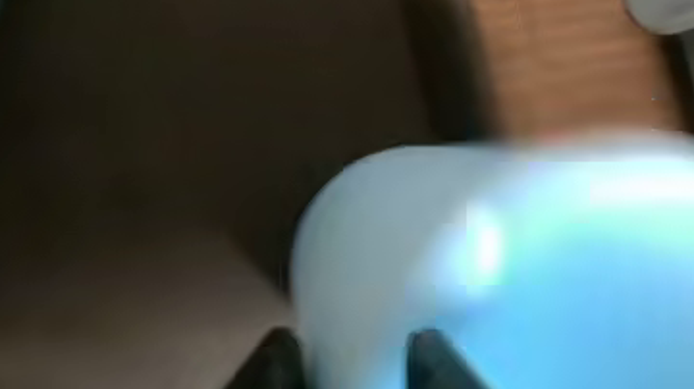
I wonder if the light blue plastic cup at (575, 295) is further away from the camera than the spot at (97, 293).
No
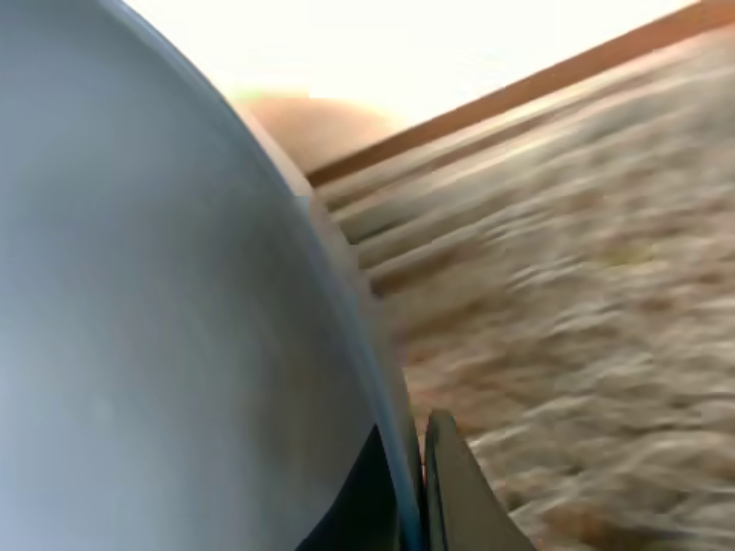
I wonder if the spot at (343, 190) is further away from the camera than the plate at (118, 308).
Yes
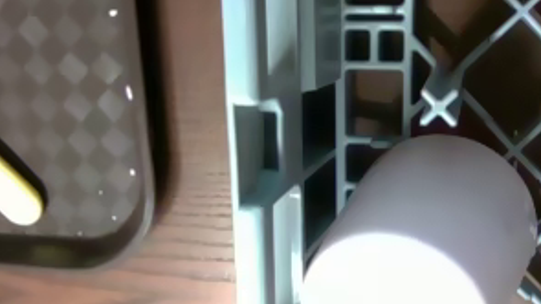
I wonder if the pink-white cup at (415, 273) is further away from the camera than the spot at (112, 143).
No
